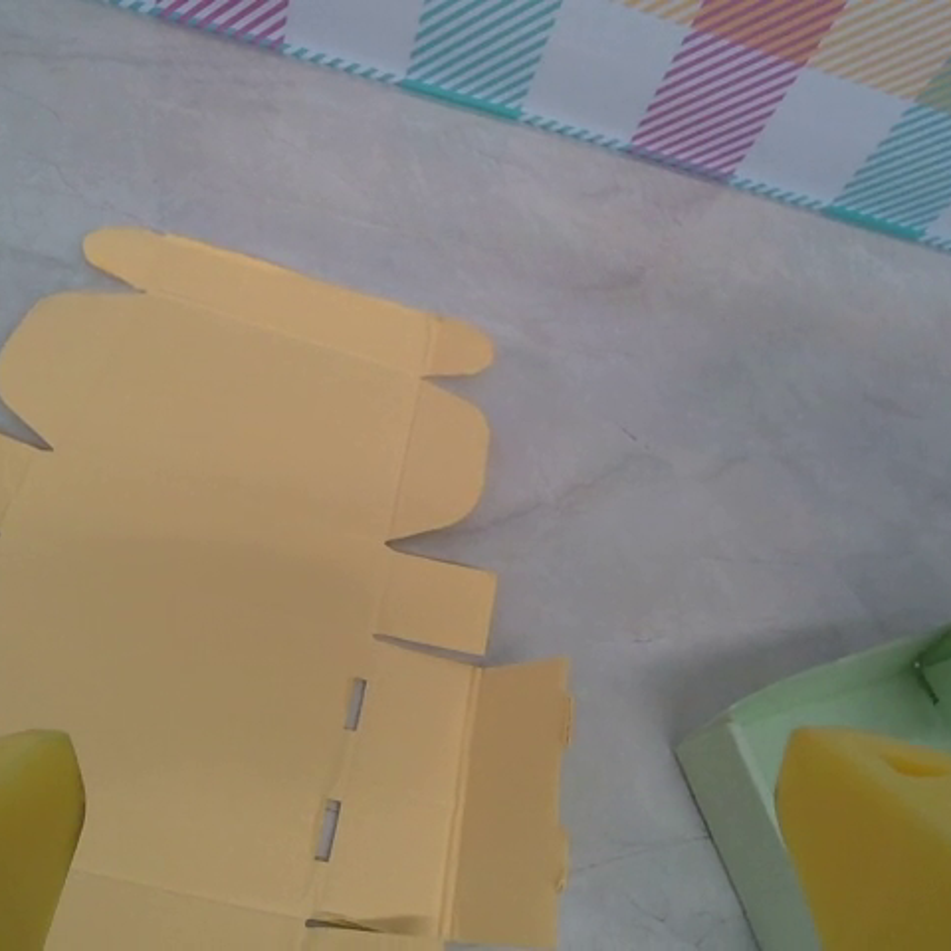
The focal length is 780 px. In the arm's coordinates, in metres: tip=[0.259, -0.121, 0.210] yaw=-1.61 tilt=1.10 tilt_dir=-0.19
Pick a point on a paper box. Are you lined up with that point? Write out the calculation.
Paper box: at (177, 593)
Spot straight below the gripper: (250, 934)
Offset right in the image ≈ -0.041 m
Offset up in the image ≈ 0.112 m
Image right, in the arm's axes = (cos(yaw), sin(yaw)) = (cos(-1.61), sin(-1.61)) = (-0.039, -0.999)
Image up, in the arm's axes = (-sin(yaw), cos(yaw)) = (0.999, -0.039)
Move = offset right × image right + offset up × image up = -0.041 × (-0.039, -0.999) + 0.112 × (0.999, -0.039) = (0.113, 0.037) m
New position = tip + move = (0.259, -0.121) + (0.113, 0.037) = (0.372, -0.084) m
Distance to move = √(0.113² + 0.037²) = 0.119 m
Lined up (within 0.02 m)? 0.119 ≥ 0.02, so no
